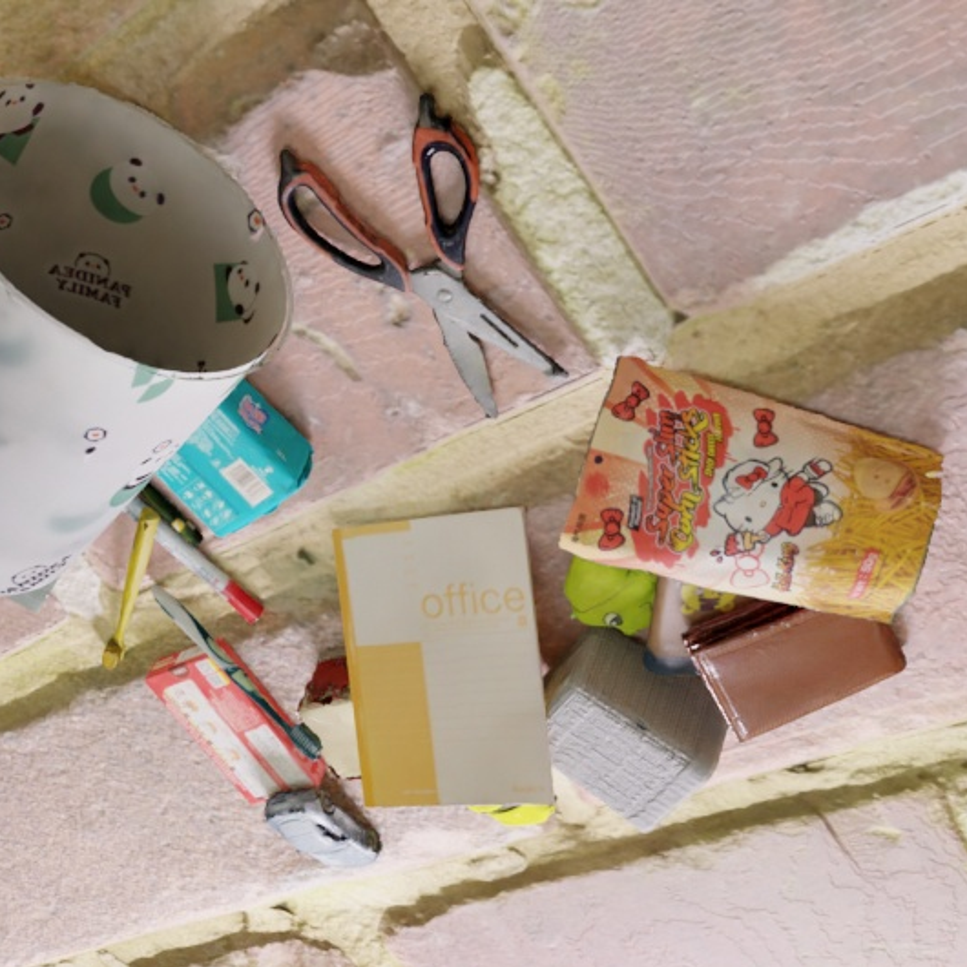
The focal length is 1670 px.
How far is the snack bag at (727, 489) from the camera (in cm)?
102.4
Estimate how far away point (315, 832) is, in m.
1.373
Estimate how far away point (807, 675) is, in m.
1.079
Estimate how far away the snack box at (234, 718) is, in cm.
136.0
